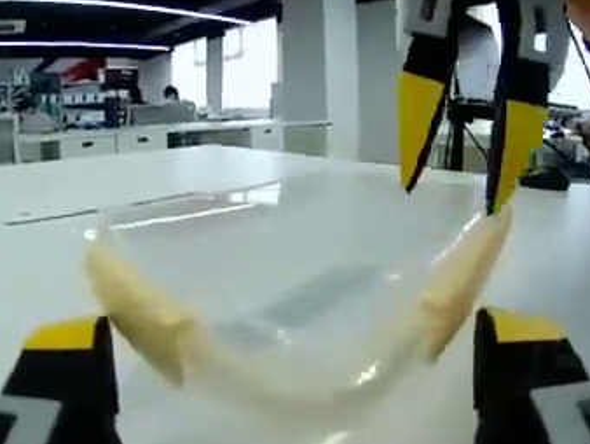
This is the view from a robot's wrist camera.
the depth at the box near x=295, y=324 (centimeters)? The camera is separated from the box near x=295, y=324 by 22 cm.
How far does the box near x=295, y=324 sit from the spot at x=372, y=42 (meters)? From the spot at x=372, y=42 to the box near x=295, y=324 it is 5.10 m.
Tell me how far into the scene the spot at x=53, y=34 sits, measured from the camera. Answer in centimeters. In this image, the depth of the spot at x=53, y=34 is roughly 465 cm.
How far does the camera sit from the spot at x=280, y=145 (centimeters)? Looking through the camera, the spot at x=280, y=145 is about 324 cm away.
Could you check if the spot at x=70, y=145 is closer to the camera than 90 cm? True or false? false
